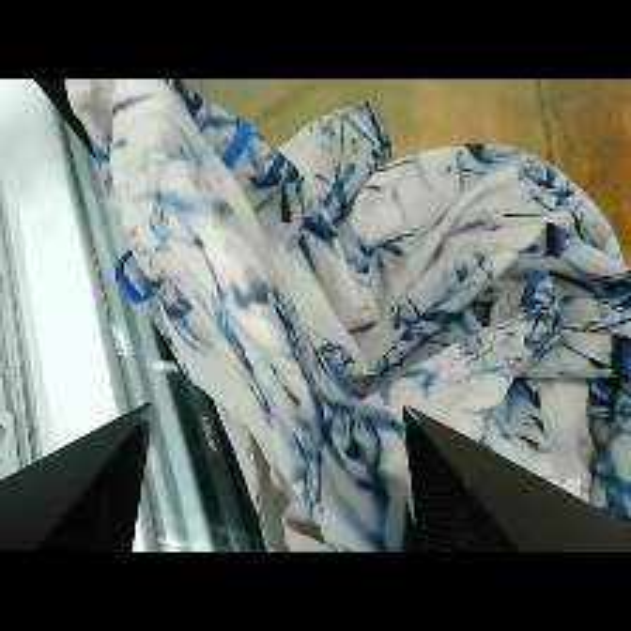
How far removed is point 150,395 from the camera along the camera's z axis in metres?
0.50

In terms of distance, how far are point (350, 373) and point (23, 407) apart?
0.969 feet

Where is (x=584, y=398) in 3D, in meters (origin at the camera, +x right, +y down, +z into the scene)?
(0.172, 0.027, 0.358)

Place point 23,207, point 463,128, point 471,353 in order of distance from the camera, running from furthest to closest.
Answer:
point 23,207, point 463,128, point 471,353

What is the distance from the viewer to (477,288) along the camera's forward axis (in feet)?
1.22

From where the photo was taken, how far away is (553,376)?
0.36m

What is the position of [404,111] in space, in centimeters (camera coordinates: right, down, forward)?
(9.8, -18.0, 48.7)

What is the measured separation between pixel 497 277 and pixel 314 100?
0.24 meters

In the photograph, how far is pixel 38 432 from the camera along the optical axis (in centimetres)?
52.4

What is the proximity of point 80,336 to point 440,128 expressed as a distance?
332mm

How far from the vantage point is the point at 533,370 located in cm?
36.2

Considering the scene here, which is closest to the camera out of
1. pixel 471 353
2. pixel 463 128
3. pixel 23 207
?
pixel 471 353

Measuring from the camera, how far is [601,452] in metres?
0.35

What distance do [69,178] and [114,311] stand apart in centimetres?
17.1

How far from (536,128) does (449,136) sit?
0.06m

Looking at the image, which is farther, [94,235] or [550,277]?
[94,235]

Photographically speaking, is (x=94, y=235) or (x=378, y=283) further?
(x=94, y=235)

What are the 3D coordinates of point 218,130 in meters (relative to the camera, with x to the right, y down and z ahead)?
(-0.029, -0.116, 0.342)

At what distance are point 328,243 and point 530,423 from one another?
0.548ft

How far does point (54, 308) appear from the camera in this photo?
0.57 metres

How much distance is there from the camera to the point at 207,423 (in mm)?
472

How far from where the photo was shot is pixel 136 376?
0.51m

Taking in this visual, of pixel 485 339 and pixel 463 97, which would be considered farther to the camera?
pixel 463 97
